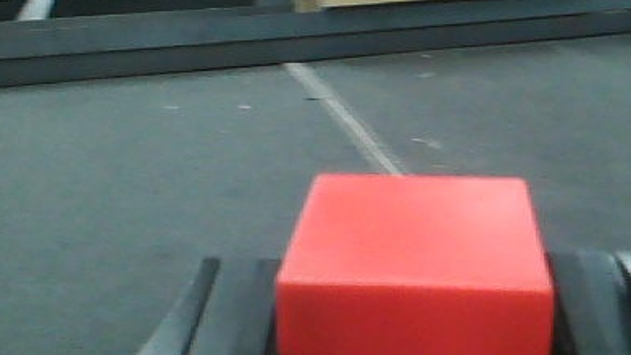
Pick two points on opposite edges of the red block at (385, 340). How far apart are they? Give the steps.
Actual size: about 3.3 cm
Edge pixels: (278, 340), (549, 340)
Apparent size = 549 - 278 = 271 px
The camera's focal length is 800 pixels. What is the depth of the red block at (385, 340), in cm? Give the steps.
Distance = focal length * actual size / apparent size = 800 * 3.3 / 271 = 9.7 cm
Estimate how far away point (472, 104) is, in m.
1.072
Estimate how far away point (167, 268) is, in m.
0.674
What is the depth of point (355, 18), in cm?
131.0
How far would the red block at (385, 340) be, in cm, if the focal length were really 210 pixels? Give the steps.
Distance = focal length * actual size / apparent size = 210 * 3.3 / 271 = 2.6 cm
